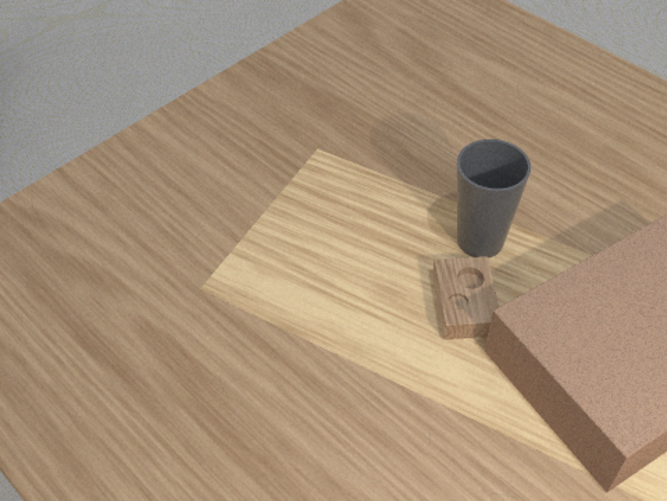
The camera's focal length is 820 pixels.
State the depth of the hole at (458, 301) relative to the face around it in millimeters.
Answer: 4 mm.
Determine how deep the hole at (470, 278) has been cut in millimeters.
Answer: 10 mm.
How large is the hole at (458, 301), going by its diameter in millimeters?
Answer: 20 mm.
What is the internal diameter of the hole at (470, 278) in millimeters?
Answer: 27 mm.
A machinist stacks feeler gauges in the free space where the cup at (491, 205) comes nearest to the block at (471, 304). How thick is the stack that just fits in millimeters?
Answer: 15 mm.
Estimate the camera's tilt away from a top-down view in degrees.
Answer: 40 deg.
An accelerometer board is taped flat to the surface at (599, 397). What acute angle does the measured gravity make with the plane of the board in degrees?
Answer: 90 deg.
